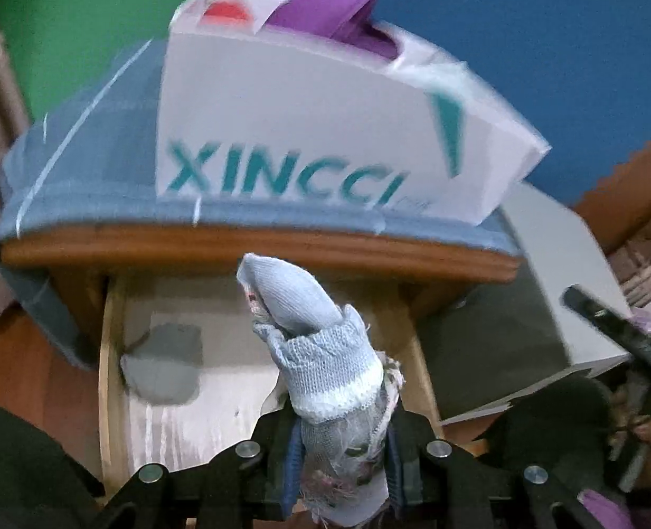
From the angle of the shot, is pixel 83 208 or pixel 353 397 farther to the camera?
pixel 83 208

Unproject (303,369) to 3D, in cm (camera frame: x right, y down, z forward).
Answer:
(-0.6, 2.8, 8.2)

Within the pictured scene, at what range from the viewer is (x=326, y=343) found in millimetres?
82

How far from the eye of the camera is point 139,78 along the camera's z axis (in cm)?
27.0

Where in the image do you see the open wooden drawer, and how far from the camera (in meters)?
(107, 368), 0.246 meters

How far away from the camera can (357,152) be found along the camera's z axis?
0.189 m

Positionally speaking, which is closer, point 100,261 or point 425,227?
point 100,261

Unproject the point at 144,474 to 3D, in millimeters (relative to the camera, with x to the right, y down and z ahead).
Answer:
(-46, 49, 58)

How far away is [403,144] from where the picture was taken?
0.188m

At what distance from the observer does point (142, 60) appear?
298 millimetres

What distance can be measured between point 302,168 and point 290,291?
126mm

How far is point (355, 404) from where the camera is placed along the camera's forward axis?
0.081 metres

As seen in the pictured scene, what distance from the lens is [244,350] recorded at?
0.381 meters

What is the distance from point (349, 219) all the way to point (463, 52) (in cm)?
49.5

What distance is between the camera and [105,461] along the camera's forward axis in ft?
0.649

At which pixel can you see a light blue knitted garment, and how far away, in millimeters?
[326, 368], 82 millimeters

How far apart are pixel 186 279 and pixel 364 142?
1.034 feet

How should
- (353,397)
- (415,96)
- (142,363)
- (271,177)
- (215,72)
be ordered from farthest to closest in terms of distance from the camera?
(142,363)
(271,177)
(415,96)
(215,72)
(353,397)

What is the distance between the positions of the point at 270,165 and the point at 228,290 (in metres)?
0.268
